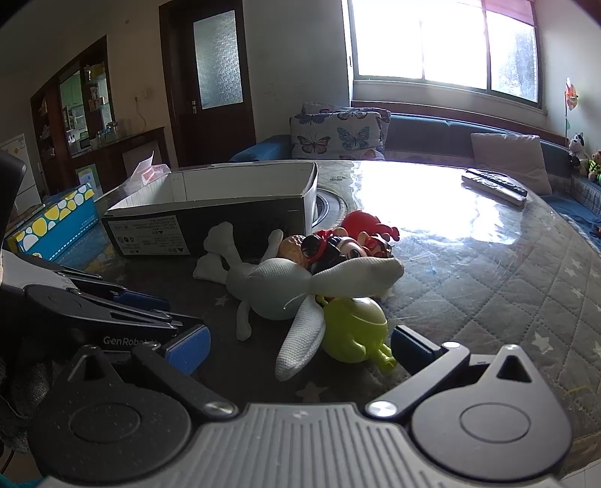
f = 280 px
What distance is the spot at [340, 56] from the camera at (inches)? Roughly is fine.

Depth: 64 inches.

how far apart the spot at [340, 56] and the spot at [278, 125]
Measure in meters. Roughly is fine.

Looks like 0.74 meters.

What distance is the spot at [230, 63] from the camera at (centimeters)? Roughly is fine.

Roughly 203 centimeters.

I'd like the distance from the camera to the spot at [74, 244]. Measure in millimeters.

Close to 403 millimeters.

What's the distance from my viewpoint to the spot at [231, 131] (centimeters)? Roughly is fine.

The spot at [231, 131] sits about 224 centimeters away.

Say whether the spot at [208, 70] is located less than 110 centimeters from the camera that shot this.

no

